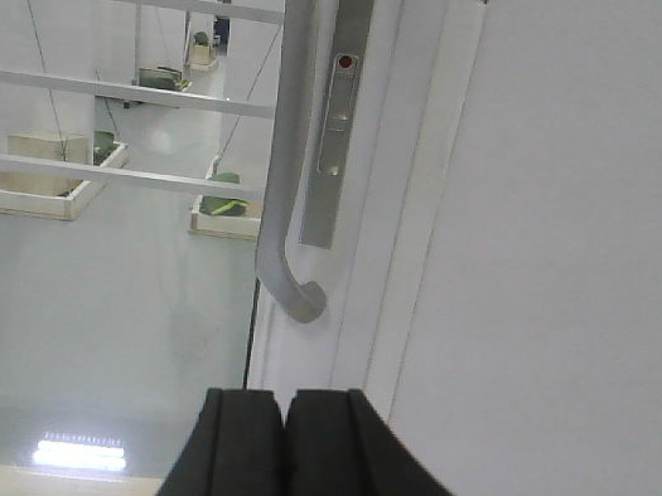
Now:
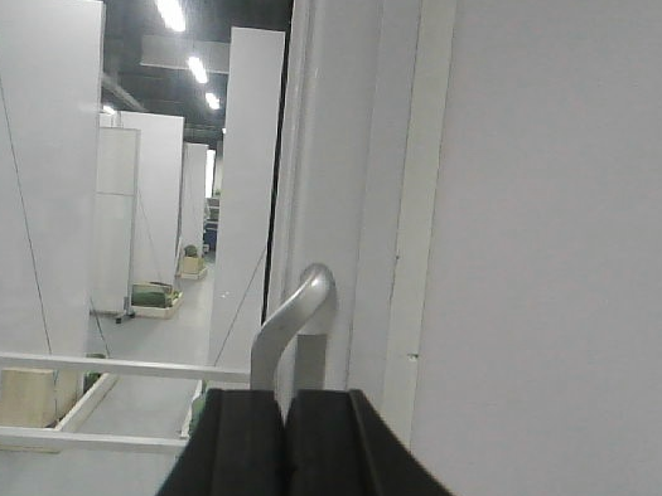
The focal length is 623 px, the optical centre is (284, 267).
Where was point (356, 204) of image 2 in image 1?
out of view
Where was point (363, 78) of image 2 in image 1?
out of view
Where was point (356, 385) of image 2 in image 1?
[412, 32]
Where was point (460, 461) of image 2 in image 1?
[521, 135]
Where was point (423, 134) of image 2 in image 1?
out of view
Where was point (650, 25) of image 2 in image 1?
out of view
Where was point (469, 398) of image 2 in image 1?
[544, 58]
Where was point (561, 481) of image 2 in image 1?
[632, 162]
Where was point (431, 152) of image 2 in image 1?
out of view
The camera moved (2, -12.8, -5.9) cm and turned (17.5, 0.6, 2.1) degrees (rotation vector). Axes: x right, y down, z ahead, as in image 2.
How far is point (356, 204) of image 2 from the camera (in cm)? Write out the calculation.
Same point in image 1: out of view, so can't triangulate
Depth ≈ 52.1 cm
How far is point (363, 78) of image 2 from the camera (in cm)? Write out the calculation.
Same point in image 1: out of view, so can't triangulate
Depth ≈ 51.6 cm
